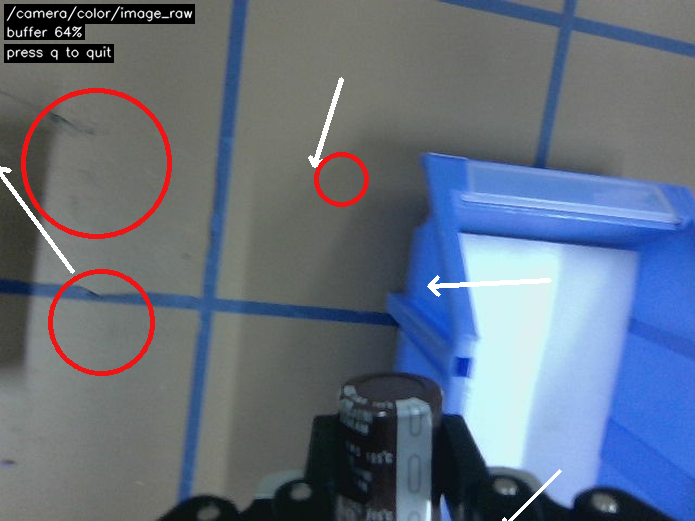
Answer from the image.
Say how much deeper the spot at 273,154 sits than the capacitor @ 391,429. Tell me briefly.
Approximately 0.217 metres.
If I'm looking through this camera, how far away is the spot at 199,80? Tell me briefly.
0.336 metres, roughly.
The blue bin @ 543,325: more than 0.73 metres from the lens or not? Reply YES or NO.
NO
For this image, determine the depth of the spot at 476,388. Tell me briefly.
The spot at 476,388 sits about 0.395 metres away.
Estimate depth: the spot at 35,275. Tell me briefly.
The depth is 0.337 metres.
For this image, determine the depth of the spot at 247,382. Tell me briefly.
Roughly 0.375 metres from the viewpoint.
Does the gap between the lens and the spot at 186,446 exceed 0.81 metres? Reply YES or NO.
NO
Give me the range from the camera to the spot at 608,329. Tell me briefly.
That's 0.407 metres.
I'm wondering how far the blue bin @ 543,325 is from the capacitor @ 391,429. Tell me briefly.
Approximately 0.298 metres.
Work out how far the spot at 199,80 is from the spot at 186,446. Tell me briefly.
Close to 0.264 metres.
